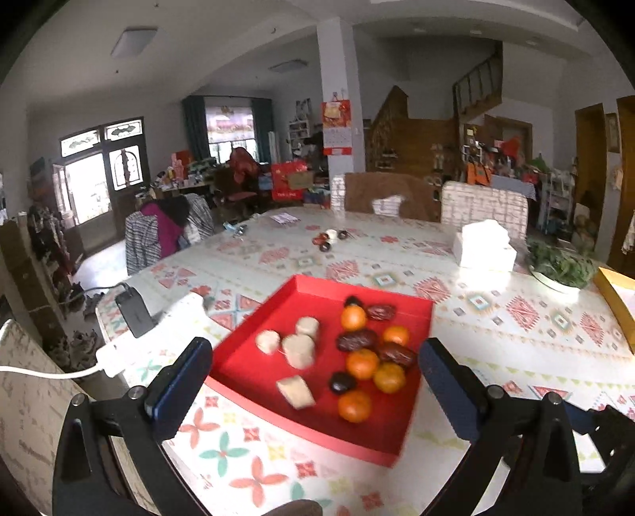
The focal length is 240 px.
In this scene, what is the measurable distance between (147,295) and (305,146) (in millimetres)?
2859

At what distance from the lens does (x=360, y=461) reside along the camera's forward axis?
0.165 metres

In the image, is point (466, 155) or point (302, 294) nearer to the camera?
point (302, 294)

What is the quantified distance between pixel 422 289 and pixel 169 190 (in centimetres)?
441.5

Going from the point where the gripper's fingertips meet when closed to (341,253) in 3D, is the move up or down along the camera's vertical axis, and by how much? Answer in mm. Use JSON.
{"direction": "up", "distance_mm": 67}

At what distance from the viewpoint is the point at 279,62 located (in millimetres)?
3799

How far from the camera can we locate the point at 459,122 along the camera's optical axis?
2.756m

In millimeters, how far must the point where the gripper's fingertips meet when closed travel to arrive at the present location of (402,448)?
126

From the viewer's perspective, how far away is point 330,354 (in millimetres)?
287

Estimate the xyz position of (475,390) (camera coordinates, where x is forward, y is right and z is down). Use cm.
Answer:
(6.2, 5.4, 4.2)

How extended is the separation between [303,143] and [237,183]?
1.208 meters

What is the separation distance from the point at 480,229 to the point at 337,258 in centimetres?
33.4

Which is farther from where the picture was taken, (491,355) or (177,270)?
(177,270)

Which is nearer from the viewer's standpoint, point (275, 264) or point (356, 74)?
point (275, 264)

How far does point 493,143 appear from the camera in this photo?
2.205 meters

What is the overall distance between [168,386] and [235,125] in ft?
21.878

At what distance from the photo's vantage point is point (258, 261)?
552mm

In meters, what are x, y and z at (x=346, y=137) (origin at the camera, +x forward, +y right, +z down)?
(2.385, 0.332, -1.427)

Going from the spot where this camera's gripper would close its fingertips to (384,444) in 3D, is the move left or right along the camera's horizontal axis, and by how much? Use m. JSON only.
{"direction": "right", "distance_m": 0.063}

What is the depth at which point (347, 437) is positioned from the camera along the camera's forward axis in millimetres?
187

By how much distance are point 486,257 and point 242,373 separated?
496mm

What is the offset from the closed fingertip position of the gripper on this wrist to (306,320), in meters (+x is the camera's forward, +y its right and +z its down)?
(0.173, -0.011, 0.031)

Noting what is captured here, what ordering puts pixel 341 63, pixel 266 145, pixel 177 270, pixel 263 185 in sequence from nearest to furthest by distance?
pixel 177 270
pixel 341 63
pixel 263 185
pixel 266 145

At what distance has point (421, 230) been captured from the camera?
668 mm

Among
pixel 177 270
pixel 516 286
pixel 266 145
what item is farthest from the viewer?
pixel 266 145

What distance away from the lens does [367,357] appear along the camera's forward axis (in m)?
0.242

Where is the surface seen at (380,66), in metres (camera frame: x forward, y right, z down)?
(3.602, 1.305, -4.130)
